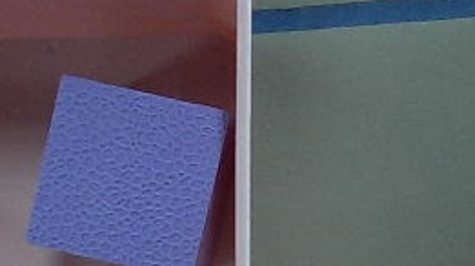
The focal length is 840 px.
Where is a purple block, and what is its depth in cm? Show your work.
Position in the image: (131, 157)
Edge pixels: (45, 159), (214, 196)
Span in the image = sqrt((214 - 45)**2 + (196 - 159)**2) = 173 px
True span ~ 6.1 cm
Distance from the camera = focal length * true span / span in the image = 840 * 6.1 / 173 = 29.6 cm
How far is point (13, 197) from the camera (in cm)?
35.6
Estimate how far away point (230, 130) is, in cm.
30.4
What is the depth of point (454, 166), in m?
0.354
